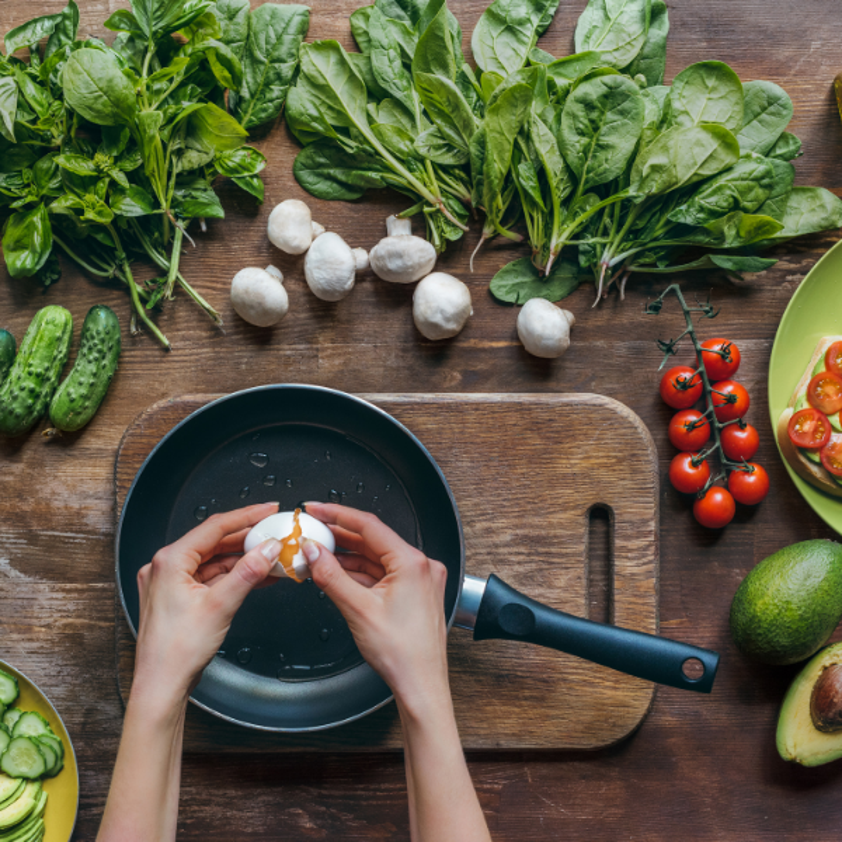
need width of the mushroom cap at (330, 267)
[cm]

5.1 centimeters

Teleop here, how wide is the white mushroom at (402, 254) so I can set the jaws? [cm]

4.7 centimeters

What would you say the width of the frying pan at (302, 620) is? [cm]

24.3 centimeters

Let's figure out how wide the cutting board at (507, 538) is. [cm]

26.5 centimeters

